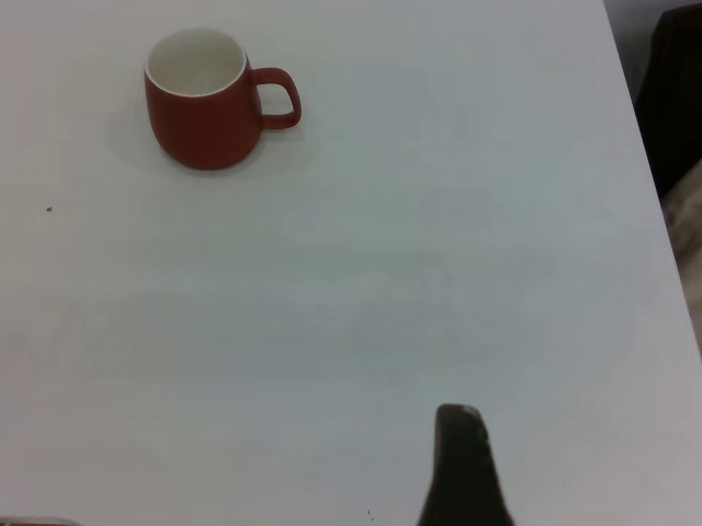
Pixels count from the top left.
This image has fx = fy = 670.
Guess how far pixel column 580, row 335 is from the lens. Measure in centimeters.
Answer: 51.3 cm
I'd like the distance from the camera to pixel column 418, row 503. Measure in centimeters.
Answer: 44.6 cm
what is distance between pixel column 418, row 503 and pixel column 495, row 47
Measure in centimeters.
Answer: 45.3 cm
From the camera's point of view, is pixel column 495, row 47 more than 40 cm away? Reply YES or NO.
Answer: YES
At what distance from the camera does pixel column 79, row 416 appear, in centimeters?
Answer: 47.1 cm
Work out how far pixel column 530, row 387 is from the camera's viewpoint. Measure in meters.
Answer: 0.490 m
